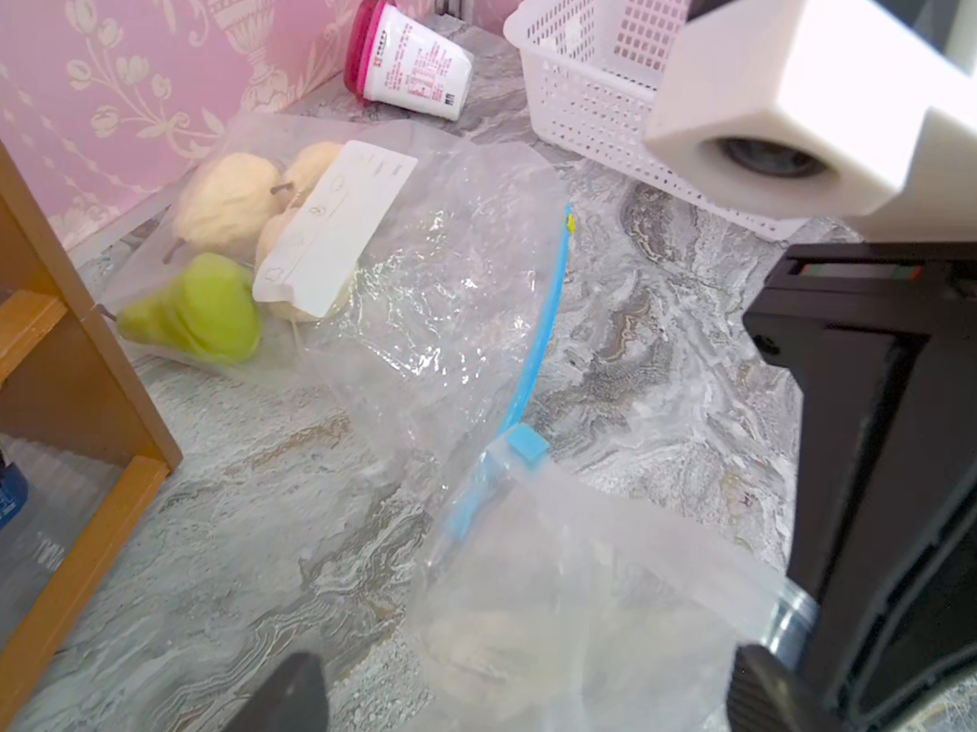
Is the white label near x=309, y=265 to the gripper's left or to its right?
Left.
Is the pear near x=200, y=314 at a distance of less than 63 cm from the tips of the gripper fingers? Return a boolean.
True
From the tips of the fingers, how far forward along the approach axis is the white label near x=309, y=265? In cm, please.
27.5 cm.
